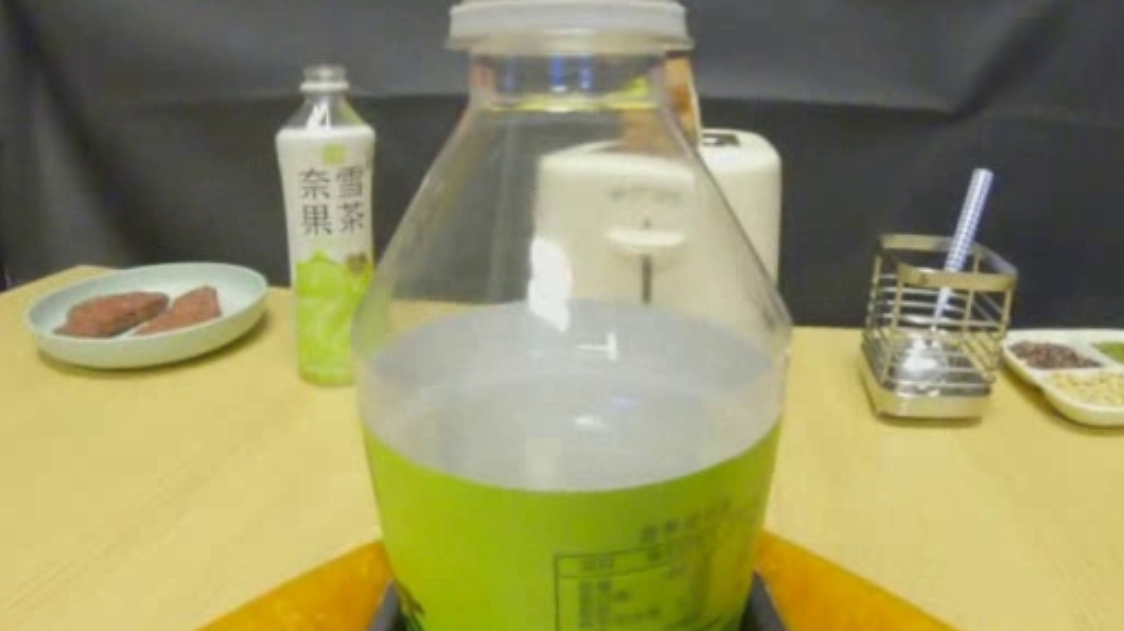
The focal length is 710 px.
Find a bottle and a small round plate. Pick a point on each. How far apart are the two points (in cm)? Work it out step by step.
Bottle: pixel (575, 329), depth ≈ 8.9 cm
Small round plate: pixel (136, 347), depth ≈ 41.7 cm
Offset across the image ≈ 31.3 cm
Depth offset = 41.7 - 8.9 = 32.8 cm
Straight-line distance = √(offset across the image² + depth offset²) = √(31.3² + 32.8²) = 45.3 cm
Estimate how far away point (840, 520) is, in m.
0.273
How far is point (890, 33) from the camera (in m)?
0.572
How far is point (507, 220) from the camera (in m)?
0.093
